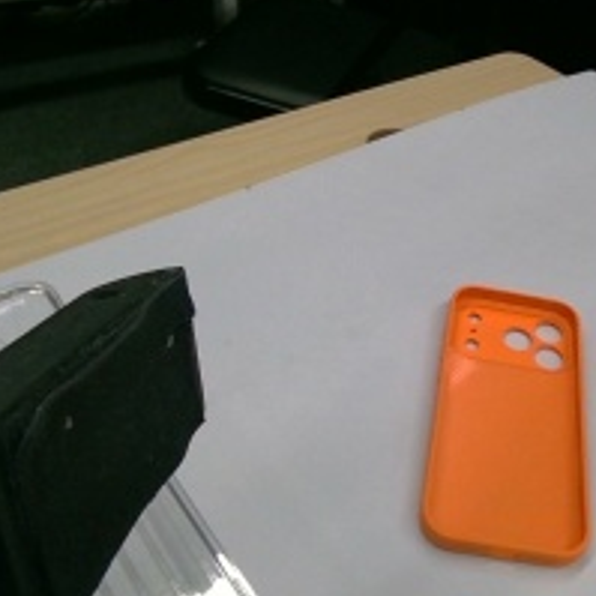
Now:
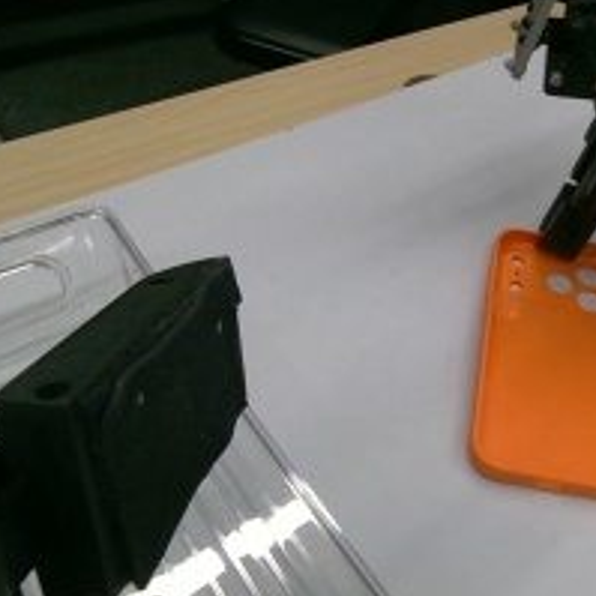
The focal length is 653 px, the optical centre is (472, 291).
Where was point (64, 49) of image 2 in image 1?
[34, 96]
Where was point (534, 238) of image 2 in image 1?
[492, 294]
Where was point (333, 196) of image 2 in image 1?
[290, 256]
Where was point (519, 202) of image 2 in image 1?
[478, 259]
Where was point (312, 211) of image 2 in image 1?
[268, 271]
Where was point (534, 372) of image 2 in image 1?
[489, 435]
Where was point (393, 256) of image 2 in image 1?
[349, 316]
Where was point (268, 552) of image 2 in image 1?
out of view
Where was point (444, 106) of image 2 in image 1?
[404, 162]
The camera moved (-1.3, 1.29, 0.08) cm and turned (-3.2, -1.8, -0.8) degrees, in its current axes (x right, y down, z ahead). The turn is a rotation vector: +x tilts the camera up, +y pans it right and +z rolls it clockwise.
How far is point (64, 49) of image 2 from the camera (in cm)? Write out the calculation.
Match in image 1: (34, 96)
Lens distortion: small
Corrected for the turn = (34, 96) rotated by (3.2, 1.8, 0.8) degrees = (58, 54)
Shift in x = 58 - 64 = -6 px, too small to triangulate
Depth ~ 156.5 cm
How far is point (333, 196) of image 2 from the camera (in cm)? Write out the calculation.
Match in image 1: (290, 256)
Lens distortion: small
Corrected for the turn = (290, 256) rotated by (3.2, 1.8, 0.8) degrees = (312, 217)
Shift in x = 312 - 333 = -21 px
Pixels from centre = 312 - 472 = -160 px
Depth = (focal length * move right - pixels from centre * move ahead) / shift = (653 * (-1.3) - (-160) * 0.08) / (-21) = (-848.9 - (-12.8)) / (-21) = -836.1 / (-21) = 39.8 cm
